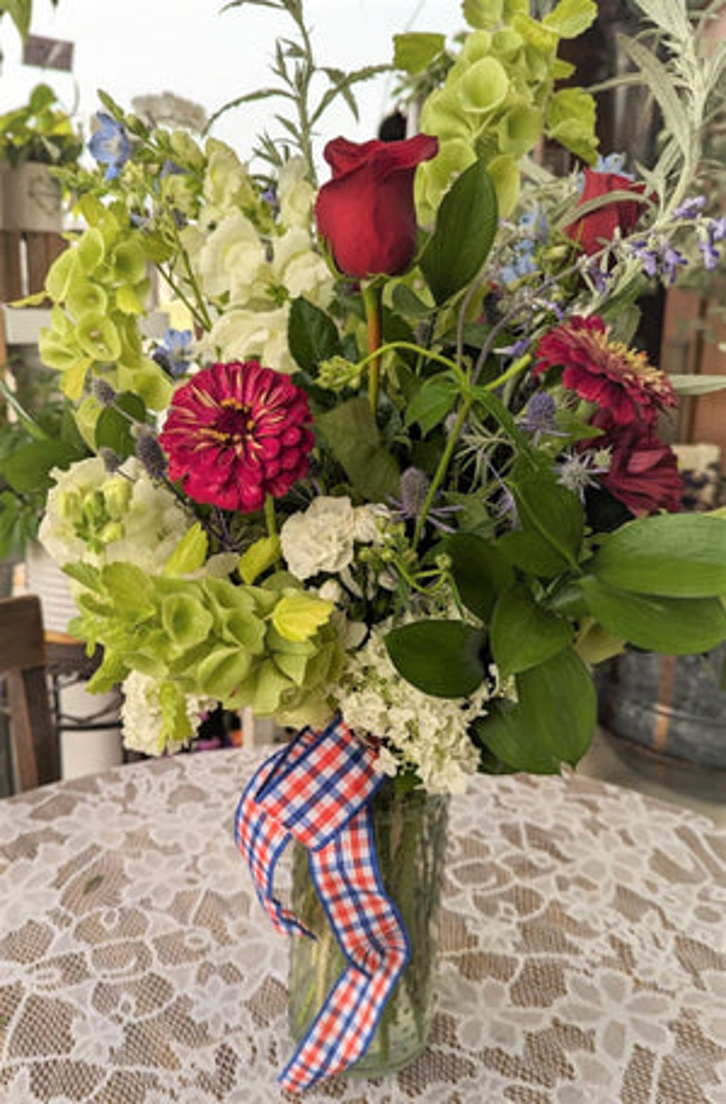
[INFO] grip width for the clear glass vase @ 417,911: 4 inches
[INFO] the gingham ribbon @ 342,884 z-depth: 36 inches
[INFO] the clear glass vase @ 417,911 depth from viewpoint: 37 inches
